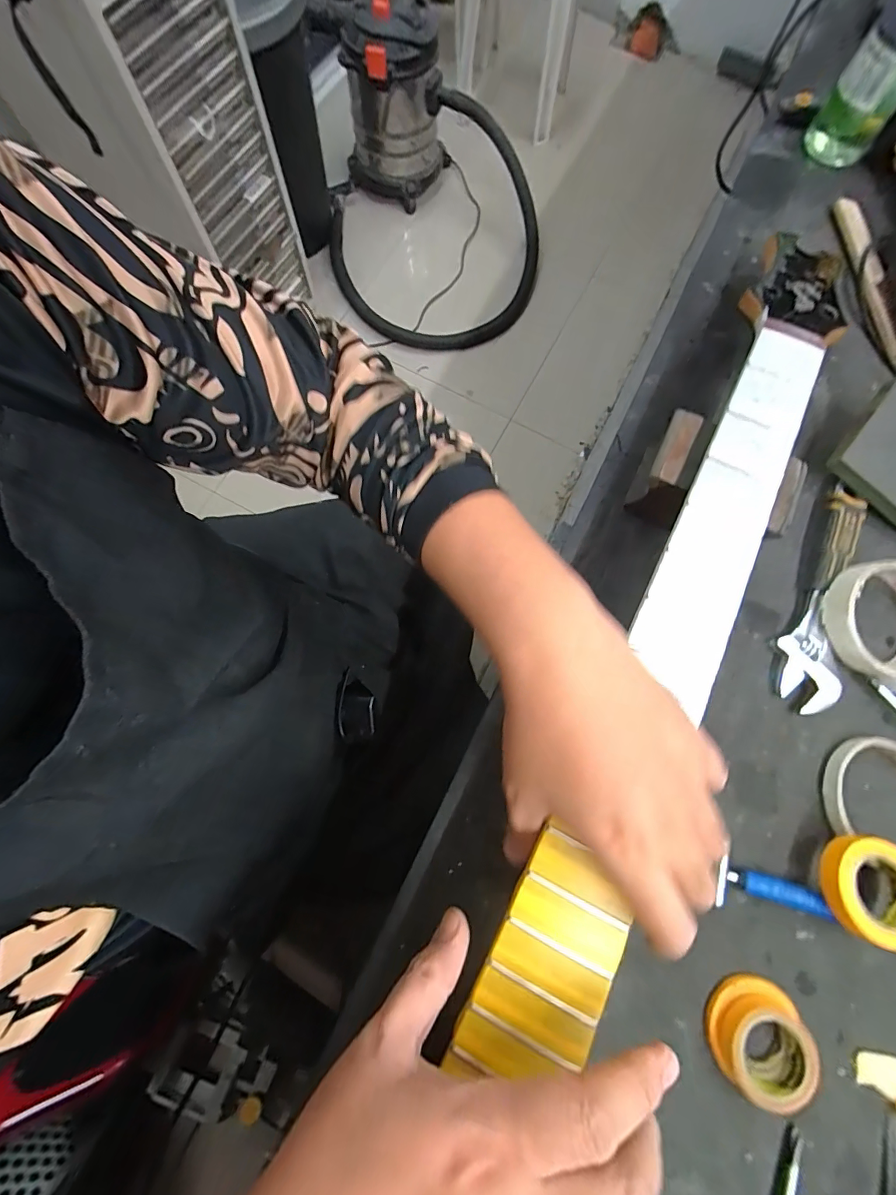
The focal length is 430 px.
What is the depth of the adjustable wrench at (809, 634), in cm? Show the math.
Edge pixels: (835, 485), (803, 715)
Actual size across the line of sight ≈ 18.6 cm
Size in the image = √((835 − 803)² + (715 − 485)²) = 232 px
Distance = focal length × actual size ÷ size in the image = 430 × 18.6 ÷ 232 = 34.5 cm
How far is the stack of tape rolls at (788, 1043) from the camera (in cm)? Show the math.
Edge pixels: (723, 978), (799, 1112)
Actual size across the line of sight ≈ 9.6 cm
Size in the image = √((799 − 723)² + (1112 − 978)²) = 154 px
Distance = focal length × actual size ÷ size in the image = 430 × 9.6 ÷ 154 = 26.8 cm
